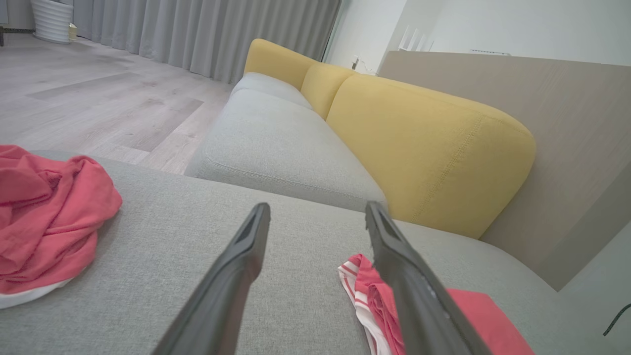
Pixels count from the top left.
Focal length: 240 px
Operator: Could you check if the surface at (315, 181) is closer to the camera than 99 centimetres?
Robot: yes
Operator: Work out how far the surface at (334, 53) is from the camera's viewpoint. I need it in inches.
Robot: ~117.6 inches
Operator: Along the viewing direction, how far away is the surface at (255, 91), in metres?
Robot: ~1.401 metres
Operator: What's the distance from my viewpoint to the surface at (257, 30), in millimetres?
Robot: ~3241 millimetres
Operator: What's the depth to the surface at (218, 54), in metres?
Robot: ~3.259 metres
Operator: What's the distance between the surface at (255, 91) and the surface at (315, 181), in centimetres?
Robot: ~97.9 centimetres
